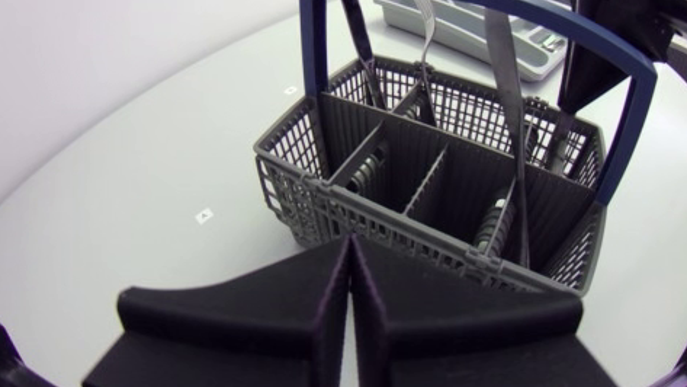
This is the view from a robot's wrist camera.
Does point <344, 381> or point <250, 181> sit farther from the camera?
Answer: point <250, 181>
Is point <436, 255> nearer to the point the photo was taken from than point <481, 344>? Answer yes or no.
Answer: no
what depth is point <517, 42> at
Answer: around 458 mm
Depth to point <388, 234>, please.
Answer: around 181 mm
